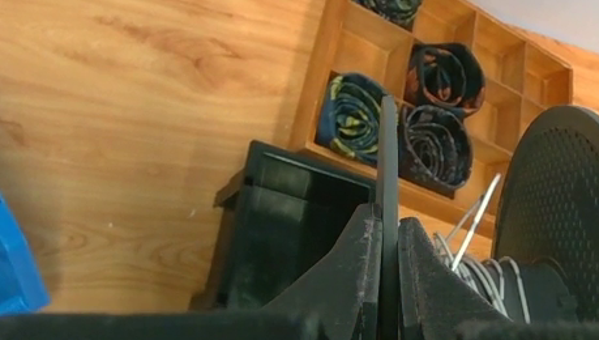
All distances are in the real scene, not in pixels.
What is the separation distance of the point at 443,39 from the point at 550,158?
52.2 cm

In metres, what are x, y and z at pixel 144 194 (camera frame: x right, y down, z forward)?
(-0.125, 0.020, 0.492)

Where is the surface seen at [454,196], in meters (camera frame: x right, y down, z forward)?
(0.159, 0.028, 0.562)

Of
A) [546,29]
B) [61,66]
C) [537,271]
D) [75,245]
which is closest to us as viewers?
[537,271]

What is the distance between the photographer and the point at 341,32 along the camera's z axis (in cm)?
61.4

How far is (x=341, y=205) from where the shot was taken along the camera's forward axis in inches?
20.84

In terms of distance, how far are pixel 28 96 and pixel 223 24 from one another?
183mm

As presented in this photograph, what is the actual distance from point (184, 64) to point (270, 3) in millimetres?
121

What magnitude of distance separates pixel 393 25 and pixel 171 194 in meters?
0.284

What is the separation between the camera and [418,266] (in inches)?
4.03

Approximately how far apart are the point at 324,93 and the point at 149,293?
0.227 m

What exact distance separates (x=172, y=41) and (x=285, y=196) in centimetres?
17.5

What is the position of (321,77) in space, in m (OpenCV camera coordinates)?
(0.023, -0.088, 0.541)

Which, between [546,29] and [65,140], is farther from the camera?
[546,29]

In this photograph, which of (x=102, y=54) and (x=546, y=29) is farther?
(x=546, y=29)

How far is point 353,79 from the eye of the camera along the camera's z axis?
1.776ft

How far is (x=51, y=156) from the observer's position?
47.1 cm

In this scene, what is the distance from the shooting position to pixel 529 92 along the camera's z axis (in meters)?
0.720

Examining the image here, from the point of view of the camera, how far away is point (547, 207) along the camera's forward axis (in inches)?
7.49

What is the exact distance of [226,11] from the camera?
0.568m

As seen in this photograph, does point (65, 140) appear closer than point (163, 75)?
Yes

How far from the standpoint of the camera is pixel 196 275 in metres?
0.491

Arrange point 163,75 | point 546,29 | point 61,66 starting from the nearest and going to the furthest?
1. point 61,66
2. point 163,75
3. point 546,29
